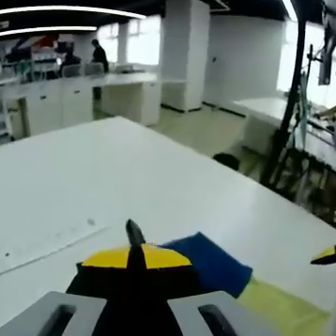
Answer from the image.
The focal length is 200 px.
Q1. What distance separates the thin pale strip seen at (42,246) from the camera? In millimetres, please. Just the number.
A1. 309

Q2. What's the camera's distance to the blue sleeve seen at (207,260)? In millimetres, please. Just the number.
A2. 345

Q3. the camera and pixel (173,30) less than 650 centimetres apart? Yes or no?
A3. yes

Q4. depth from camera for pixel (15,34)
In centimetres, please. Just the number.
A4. 365

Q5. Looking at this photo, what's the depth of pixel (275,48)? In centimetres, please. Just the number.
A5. 346

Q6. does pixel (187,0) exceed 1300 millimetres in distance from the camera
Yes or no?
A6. yes

